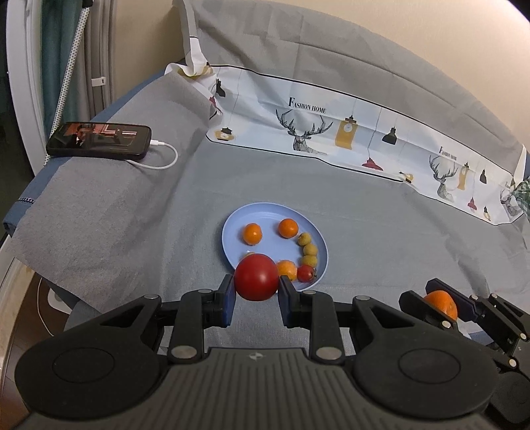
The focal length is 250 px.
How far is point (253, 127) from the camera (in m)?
0.71
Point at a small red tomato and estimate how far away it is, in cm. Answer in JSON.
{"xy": [305, 273], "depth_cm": 39.8}
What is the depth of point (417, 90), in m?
0.62
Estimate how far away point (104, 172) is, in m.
0.27
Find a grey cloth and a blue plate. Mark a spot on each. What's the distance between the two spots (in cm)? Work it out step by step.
Grey cloth: pixel (381, 212), depth ~ 60.0 cm
Blue plate: pixel (232, 228), depth ~ 44.0 cm
Difference in the image plane ~ 37.6 cm
Depth difference = 60.0 - 44.0 = 16.0 cm
Straight-line distance = sqrt(difference in the image plane**2 + depth difference**2) = sqrt(37.6**2 + 16.0**2) = 40.9 cm
